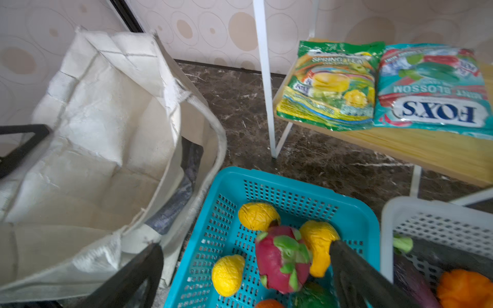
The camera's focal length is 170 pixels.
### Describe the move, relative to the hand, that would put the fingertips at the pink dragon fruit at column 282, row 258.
50 millimeters right, 130 millimeters down, 81 millimeters forward

